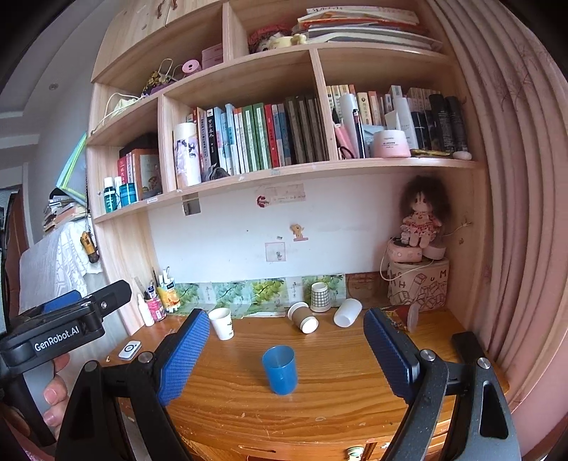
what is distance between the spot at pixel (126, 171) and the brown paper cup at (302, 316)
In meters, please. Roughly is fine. Roughly 0.80m.
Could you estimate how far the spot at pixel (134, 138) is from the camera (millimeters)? Roughly 590mm.
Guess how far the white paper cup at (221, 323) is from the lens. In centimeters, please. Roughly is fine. Roughly 60cm.
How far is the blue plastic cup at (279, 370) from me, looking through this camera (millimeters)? Roughly 368mm.
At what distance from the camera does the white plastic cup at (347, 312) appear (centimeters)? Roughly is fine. Roughly 60cm.
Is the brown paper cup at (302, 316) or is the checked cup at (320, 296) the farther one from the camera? The checked cup.
